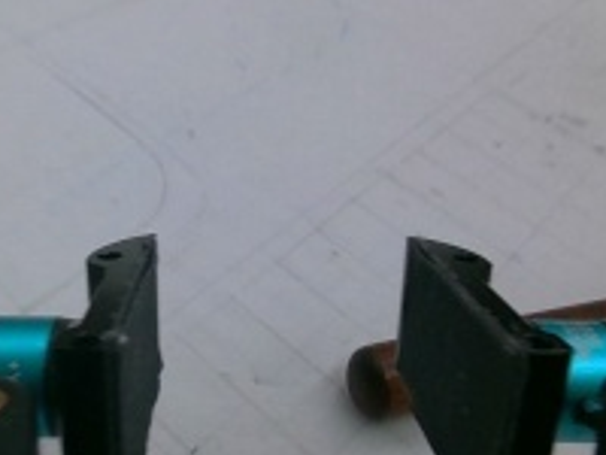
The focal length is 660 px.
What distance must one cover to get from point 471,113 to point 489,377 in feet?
0.654

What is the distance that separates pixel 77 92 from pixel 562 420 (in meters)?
0.194

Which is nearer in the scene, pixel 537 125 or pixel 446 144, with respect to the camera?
pixel 446 144

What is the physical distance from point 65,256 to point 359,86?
5.39 inches

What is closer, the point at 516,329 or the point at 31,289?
the point at 516,329

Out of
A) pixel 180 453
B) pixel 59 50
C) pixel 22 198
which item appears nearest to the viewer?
pixel 180 453

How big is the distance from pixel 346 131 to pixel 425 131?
1.21 inches

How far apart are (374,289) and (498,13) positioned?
0.629ft

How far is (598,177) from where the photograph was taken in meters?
0.255

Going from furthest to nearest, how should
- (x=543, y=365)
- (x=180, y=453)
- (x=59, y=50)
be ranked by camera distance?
(x=59, y=50)
(x=180, y=453)
(x=543, y=365)

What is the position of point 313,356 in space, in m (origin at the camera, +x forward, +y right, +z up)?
(0.173, 0.002, -0.034)

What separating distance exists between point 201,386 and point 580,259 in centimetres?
13.2

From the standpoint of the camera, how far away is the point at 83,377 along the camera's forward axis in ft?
0.242

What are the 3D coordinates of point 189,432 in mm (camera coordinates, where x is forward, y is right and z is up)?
(150, -27, -48)

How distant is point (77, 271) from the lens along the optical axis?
17.3 cm

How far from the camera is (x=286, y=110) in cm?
24.2

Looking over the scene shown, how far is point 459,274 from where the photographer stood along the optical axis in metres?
0.092

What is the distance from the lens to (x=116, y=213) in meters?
0.190

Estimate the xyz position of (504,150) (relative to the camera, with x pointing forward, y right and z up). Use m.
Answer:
(0.254, 0.072, 0.028)

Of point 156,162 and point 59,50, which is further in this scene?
point 59,50

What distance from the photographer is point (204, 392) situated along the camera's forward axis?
0.517ft

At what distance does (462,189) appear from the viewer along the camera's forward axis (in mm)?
232

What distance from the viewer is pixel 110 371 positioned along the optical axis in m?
0.074
